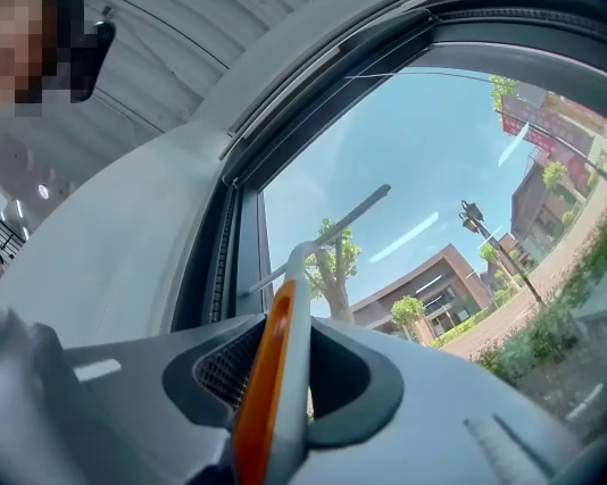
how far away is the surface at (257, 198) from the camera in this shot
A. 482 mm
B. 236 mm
A
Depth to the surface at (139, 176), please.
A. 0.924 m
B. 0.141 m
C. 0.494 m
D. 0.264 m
D
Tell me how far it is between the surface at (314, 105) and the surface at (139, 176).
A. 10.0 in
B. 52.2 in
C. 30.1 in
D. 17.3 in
D
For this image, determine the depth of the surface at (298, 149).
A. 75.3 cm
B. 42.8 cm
B
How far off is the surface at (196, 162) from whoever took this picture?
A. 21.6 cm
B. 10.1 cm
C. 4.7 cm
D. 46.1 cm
D
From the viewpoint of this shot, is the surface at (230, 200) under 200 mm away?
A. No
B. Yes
A
